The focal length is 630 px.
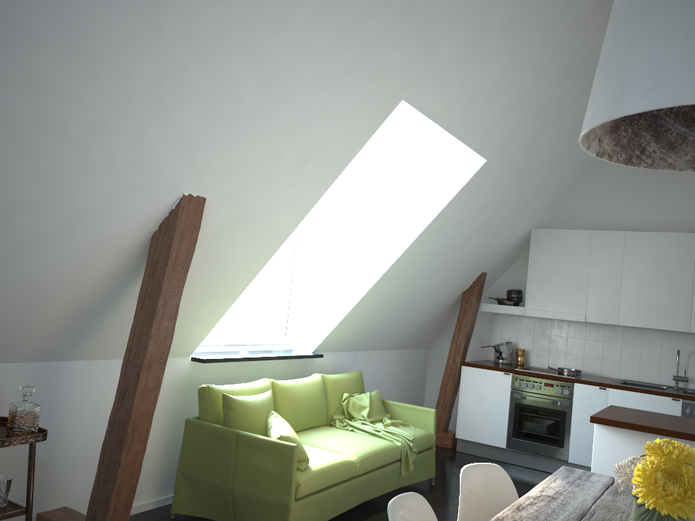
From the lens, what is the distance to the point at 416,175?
16.6 feet

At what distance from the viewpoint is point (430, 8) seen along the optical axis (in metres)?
3.13

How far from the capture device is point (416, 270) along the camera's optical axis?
549 centimetres

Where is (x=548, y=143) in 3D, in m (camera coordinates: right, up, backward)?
(1.67, 0.97, -5.24)

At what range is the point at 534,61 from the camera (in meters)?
4.13

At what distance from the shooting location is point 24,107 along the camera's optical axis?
87.0 inches

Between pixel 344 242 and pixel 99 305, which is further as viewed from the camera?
pixel 344 242

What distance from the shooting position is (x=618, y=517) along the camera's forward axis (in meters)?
2.21

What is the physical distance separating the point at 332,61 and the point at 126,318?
177 centimetres

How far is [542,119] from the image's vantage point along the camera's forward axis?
4828 mm

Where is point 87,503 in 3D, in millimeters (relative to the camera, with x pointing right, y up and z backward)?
(-1478, -1379, -3569)

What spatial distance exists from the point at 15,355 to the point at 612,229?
223 inches

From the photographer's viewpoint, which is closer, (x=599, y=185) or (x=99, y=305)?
(x=99, y=305)

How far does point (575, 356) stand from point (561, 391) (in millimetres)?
822

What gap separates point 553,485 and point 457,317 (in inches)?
187

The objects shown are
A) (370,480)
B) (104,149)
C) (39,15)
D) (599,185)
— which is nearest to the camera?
(39,15)

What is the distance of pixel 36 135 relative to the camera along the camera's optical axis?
2.32 m

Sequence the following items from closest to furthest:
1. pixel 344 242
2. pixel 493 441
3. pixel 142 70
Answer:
pixel 142 70 → pixel 344 242 → pixel 493 441

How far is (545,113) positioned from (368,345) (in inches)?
106

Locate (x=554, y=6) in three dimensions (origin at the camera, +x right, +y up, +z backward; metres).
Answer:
(1.25, 1.53, -3.79)

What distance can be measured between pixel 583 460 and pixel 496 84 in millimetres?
3638

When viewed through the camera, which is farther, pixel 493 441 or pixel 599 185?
pixel 599 185

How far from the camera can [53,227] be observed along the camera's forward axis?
2.68m
